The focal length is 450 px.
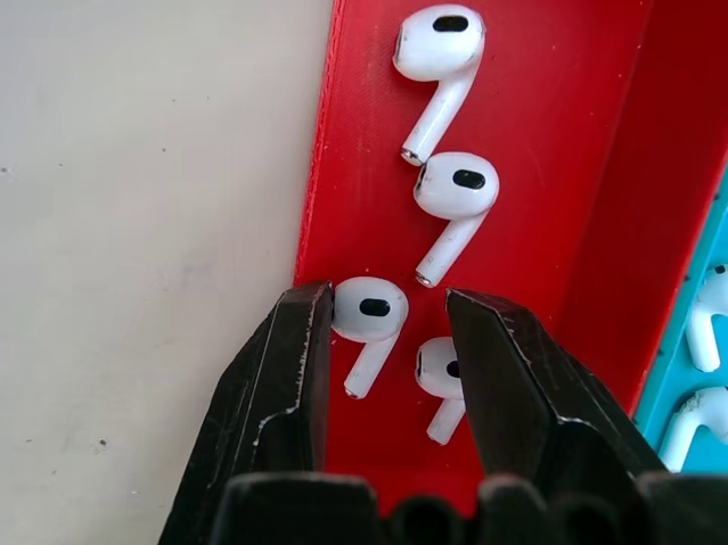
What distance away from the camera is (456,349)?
0.10m

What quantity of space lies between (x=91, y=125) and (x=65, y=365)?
0.188 ft

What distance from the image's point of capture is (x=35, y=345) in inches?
4.15

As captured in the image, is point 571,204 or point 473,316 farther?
point 571,204

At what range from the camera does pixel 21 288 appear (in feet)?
0.34

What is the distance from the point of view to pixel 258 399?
6.2 centimetres

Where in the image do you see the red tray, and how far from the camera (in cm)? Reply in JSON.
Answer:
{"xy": [569, 158], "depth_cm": 10.6}

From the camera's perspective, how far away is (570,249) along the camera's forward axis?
0.368 feet

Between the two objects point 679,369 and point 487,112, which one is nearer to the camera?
point 487,112

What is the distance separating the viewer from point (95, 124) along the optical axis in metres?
0.10

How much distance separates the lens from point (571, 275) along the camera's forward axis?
113 millimetres

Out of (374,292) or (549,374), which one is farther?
(374,292)

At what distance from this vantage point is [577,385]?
66mm

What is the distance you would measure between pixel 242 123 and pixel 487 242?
63 millimetres

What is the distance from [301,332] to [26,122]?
7.8 centimetres

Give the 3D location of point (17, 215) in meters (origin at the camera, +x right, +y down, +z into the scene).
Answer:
(-0.077, -0.013, 0.098)

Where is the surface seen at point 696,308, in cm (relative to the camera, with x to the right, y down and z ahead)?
(8.6, 0.9, 11.7)

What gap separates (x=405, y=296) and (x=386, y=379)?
24 millimetres
